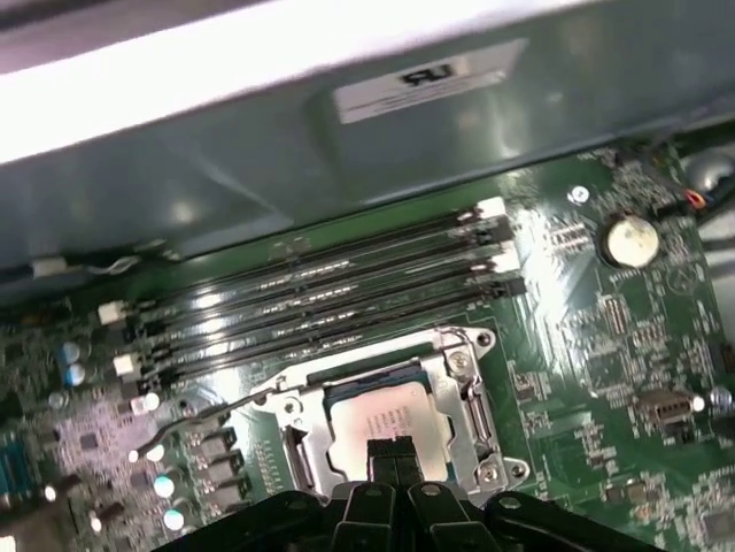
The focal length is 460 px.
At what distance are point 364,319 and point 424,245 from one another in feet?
0.12

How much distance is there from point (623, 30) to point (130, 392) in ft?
0.60

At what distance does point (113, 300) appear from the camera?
0.19 m

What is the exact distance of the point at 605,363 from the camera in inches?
7.28

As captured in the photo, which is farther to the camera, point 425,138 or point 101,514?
point 101,514

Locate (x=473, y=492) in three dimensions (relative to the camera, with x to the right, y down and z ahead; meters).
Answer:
(0.043, 0.084, 0.180)

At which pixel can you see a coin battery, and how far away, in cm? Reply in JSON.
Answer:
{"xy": [629, 238], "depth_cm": 17.8}

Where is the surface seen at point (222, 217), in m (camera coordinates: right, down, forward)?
(-0.044, -0.020, 0.142)

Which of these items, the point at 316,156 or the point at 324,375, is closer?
the point at 316,156

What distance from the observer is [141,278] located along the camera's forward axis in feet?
0.61

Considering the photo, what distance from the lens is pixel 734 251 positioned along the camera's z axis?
19.9 centimetres

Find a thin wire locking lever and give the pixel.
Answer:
(207, 418)

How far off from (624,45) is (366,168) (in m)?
0.07

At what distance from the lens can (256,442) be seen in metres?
0.19

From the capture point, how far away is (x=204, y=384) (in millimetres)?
187

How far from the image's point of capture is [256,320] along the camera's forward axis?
185 millimetres

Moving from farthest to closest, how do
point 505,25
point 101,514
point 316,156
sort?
point 101,514 > point 316,156 > point 505,25

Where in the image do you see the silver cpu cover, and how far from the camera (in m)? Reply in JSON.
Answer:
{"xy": [461, 386], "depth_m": 0.182}

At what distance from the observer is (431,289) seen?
183 millimetres

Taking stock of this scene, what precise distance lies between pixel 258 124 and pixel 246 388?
0.14m
